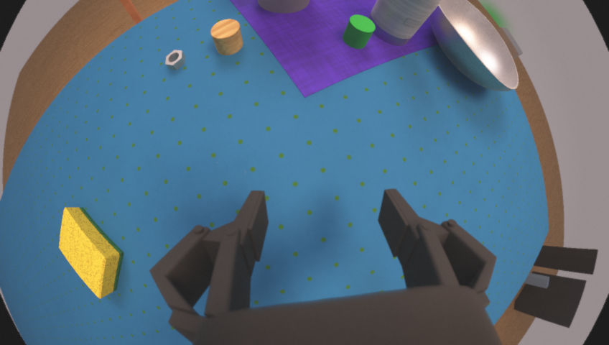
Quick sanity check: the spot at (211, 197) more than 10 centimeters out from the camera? yes
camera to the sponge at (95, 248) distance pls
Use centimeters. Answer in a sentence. Measured from the camera, the sponge at (95, 248) is 10.6 centimeters away.
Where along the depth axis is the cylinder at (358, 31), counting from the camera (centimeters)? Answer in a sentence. The z-distance from the camera to the cylinder at (358, 31) is 16.3 centimeters.
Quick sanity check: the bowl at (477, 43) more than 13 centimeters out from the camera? yes
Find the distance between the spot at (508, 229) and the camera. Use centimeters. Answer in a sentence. The spot at (508, 229) appears at a camera distance of 19.4 centimeters.
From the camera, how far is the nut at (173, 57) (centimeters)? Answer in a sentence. The nut at (173, 57) has a depth from the camera of 16.1 centimeters.
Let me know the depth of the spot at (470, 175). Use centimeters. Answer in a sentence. The distance between the camera and the spot at (470, 175) comes out to 19.1 centimeters.
